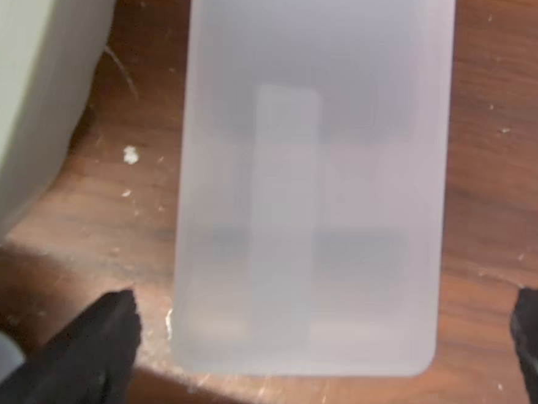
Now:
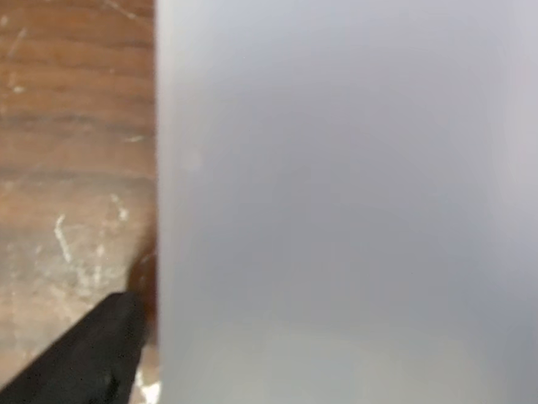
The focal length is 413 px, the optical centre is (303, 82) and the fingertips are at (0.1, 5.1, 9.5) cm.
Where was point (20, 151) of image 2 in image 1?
[148, 253]
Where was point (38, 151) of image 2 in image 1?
[160, 254]
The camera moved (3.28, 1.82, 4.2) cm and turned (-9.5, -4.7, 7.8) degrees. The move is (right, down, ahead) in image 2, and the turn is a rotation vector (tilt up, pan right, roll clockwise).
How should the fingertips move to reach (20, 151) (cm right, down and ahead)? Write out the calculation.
Match in image 1: (148, 253)
Lens distortion: small
With the camera's turn undone = (148, 253) rotated by (9.5, 4.7, -7.8) degrees = (211, 190)
Parallax in x = 211 - 20 = 191 px
Pixels from centre = 211 - 303 = -92 px
Depth = (focal length · move right - pixels from centre · move ahead) / parallax = (413 · 3.28 - (-92) · 4.2) / 191 = (1354.64 - (-386.4)) / 191 = 1741.04 / 191 = 9.1 cm
Right of the camera = (x - centre x) · depth / focal length = (20 - 303) · 9.1 / 413 = -6.2 cm
Down from the camera = (y - centre y) · depth / focal length = (151 - 82) · 9.1 / 413 = 1.5 cm
From the fingertips = (right, down, depth) - fingertips = (-6.2, 1.5, 9.1) - (0.1, 5.1, 9.5) = (-6.3, -3.6, -0.4) cm
Between the fingers? no
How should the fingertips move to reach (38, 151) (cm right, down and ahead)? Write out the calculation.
Match in image 1: (160, 254)
Lens distortion: small
With the camera's turn undone = (160, 254) rotated by (9.5, 4.7, -7.8) degrees = (222, 189)
Parallax in x = 222 - 38 = 184 px
Pixels from centre = 222 - 303 = -81 px
Depth = (focal length · move right - pixels from centre · move ahead) / parallax = (413 · 3.28 - (-81) · 4.2) / 184 = (1354.64 - (-340.2)) / 184 = 1694.84 / 184 = 9.2 cm
Right of the camera = (x - centre x) · depth / focal length = (38 - 303) · 9.2 / 413 = -5.9 cm
Down from the camera = (y - centre y) · depth / focal length = (151 - 82) · 9.2 / 413 = 1.5 cm
From the fingertips = (right, down, depth) - fingertips = (-5.9, 1.5, 9.2) - (0.1, 5.1, 9.5) = (-6.0, -3.6, -0.3) cm
Between the fingers? no
